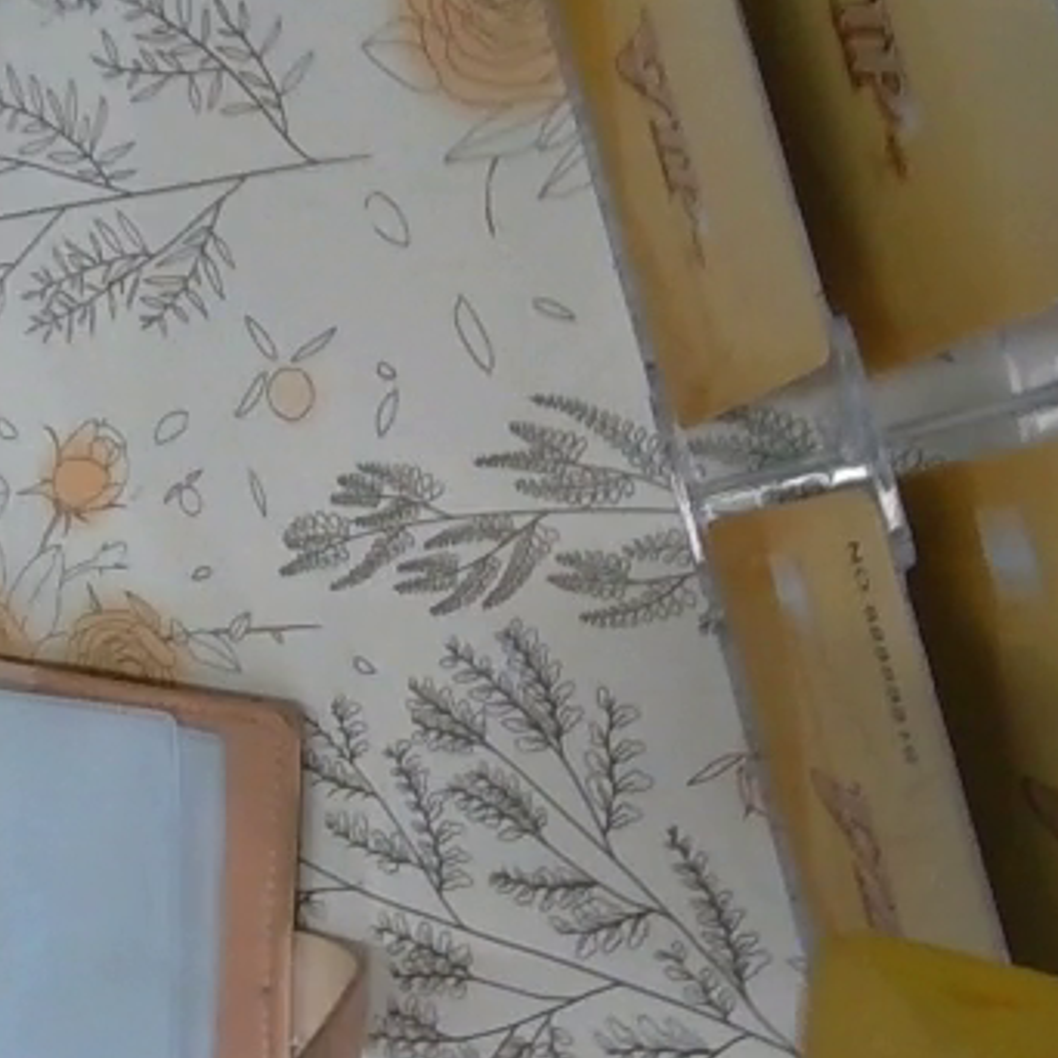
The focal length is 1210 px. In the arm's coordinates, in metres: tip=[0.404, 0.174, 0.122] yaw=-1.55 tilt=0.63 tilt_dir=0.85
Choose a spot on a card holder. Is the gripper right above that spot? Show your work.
Card holder: pixel (78, 836)
Spot straight below the gripper: (683, 751)
Gap right in the picture ≈ -0.111 m
Gap up in the picture ≈ -0.024 m
Picture right, in the arm's axes = (cos(yaw), sin(yaw)) = (cos(-1.55), sin(-1.55)) = (0.021, -1.000)
Picture up, in the arm's axes = (-sin(yaw), cos(yaw)) = (1.000, 0.021)
Move = gap right · picture right + gap up · picture up = -0.111 · (0.021, -1.000) + (-0.024) · (1.000, 0.021) = (-0.026, 0.110) m
New position = tip + move = (0.404, 0.174) + (-0.026, 0.110) = (0.378, 0.284) m
Length of the move = √((-0.026)² + 0.110²) = 0.113 m
Lined up (within 0.02 m)? 0.113 ≥ 0.02, so no
